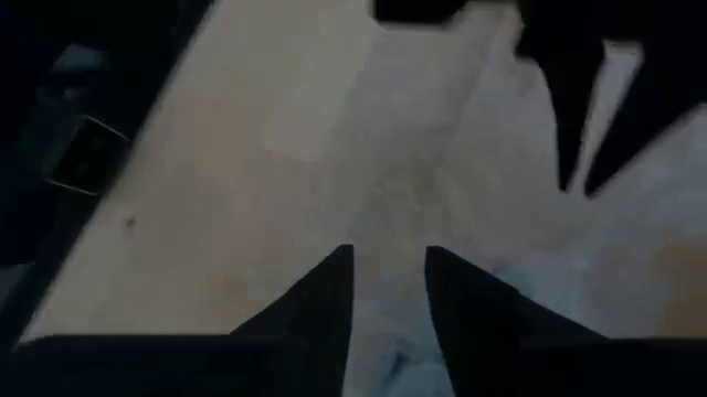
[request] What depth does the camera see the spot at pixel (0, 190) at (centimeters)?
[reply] 23.5 cm
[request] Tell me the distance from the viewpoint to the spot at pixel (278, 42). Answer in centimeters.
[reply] 27.1 cm
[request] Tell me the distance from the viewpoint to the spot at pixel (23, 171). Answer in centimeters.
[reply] 19.1 cm
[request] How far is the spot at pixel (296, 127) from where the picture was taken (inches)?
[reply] 10.3 in
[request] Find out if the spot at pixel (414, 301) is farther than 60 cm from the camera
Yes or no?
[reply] no
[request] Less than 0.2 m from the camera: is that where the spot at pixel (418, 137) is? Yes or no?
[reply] no
